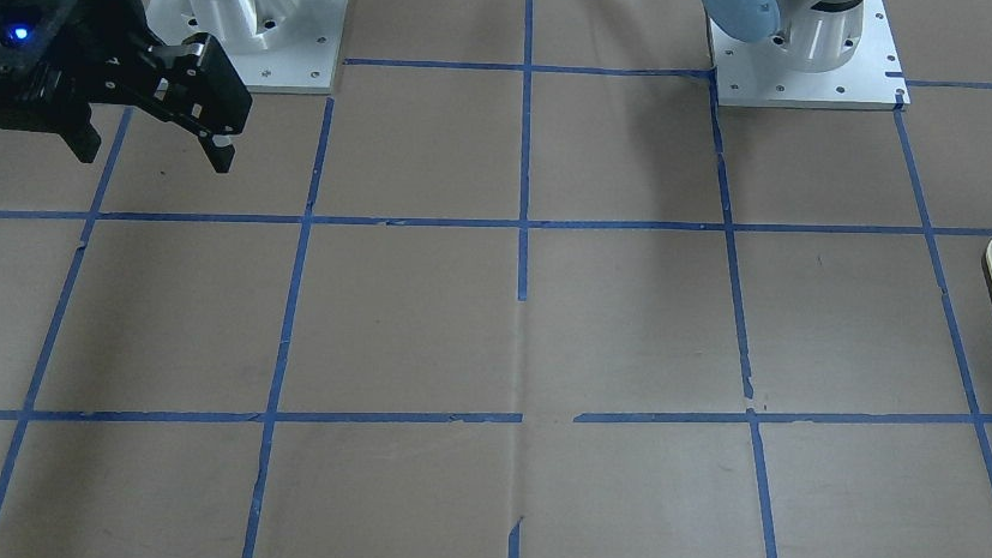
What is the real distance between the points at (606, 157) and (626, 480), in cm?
40.8
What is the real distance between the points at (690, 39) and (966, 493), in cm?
66.8
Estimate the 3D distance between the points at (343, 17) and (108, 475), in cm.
63.9
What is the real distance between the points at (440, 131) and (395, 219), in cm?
13.9
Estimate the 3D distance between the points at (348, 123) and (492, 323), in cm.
33.8
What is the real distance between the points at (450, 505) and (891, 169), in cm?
66.5
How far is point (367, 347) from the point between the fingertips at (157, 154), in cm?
36.1
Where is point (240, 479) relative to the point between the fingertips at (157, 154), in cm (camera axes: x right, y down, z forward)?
-4.4, 27.3, 24.1
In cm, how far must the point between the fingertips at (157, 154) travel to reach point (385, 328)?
36.7
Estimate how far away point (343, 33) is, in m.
1.10
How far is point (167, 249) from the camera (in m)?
0.94
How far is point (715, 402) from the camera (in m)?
0.87
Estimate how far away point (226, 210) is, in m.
0.96
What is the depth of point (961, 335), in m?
0.92
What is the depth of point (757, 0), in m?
0.88
